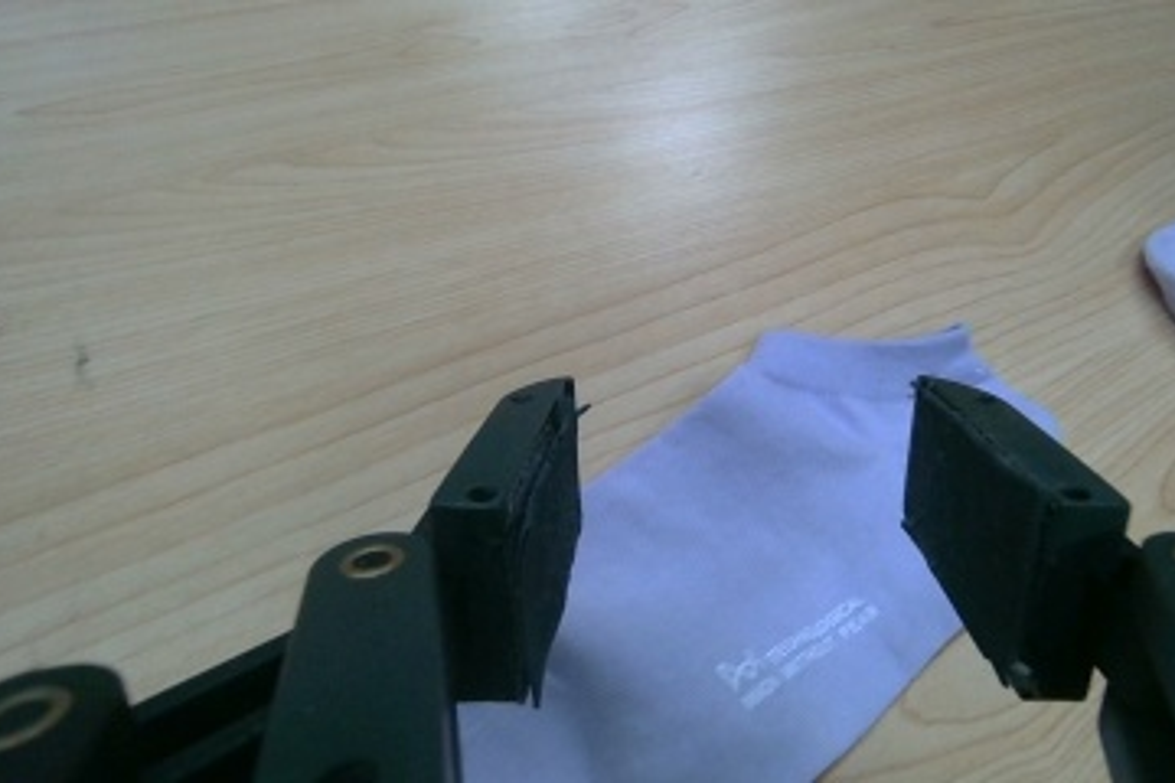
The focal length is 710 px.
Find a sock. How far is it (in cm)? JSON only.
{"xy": [755, 621], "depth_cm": 16.2}
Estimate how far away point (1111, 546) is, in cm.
7.0
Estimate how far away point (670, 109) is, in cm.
27.4
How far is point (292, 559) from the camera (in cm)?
15.9
